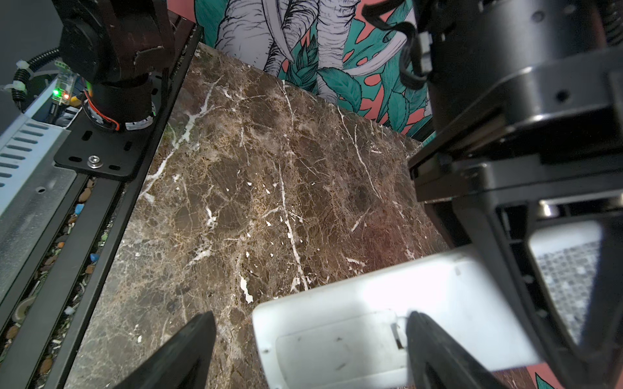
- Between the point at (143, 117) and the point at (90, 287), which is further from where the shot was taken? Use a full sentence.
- Checking the point at (90, 287) against the point at (143, 117), the farther from the camera turns out to be the point at (143, 117).
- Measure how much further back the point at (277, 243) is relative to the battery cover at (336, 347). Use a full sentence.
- The depth of the point at (277, 243) minus the depth of the battery cover at (336, 347) comes out to 0.217m.
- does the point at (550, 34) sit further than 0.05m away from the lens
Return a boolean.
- True
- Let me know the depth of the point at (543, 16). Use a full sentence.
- The depth of the point at (543, 16) is 0.074m.
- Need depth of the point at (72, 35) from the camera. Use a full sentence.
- Judging by eye, the point at (72, 35) is 0.199m from the camera.
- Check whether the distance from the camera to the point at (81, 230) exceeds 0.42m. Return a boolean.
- False
